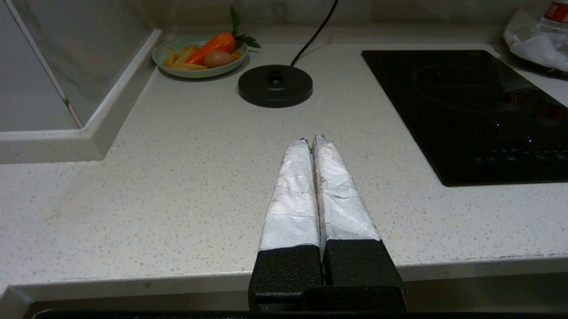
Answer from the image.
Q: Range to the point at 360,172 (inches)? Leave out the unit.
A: 15.1
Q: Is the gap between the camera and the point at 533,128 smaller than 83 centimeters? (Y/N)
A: Y.
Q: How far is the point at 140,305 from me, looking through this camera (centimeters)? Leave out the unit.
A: 30.6
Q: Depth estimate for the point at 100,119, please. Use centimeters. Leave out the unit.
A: 39.5
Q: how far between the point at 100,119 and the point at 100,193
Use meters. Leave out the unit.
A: 0.111
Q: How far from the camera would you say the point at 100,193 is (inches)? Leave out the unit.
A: 13.8
